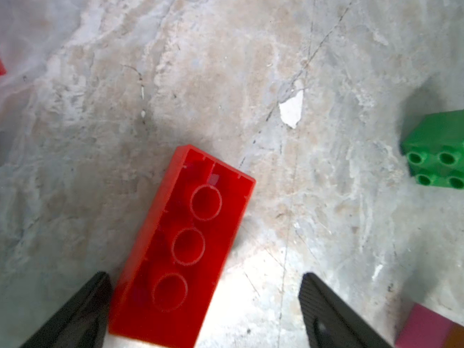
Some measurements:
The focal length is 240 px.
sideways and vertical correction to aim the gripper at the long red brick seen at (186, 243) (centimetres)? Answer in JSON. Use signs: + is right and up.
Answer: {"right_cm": -0.7, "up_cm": 1.7}
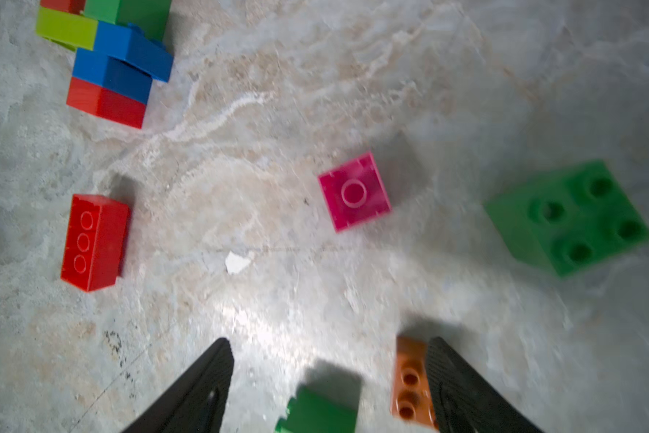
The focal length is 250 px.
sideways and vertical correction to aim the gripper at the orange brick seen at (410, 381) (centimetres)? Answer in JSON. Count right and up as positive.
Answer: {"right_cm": 4.4, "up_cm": -4.1}
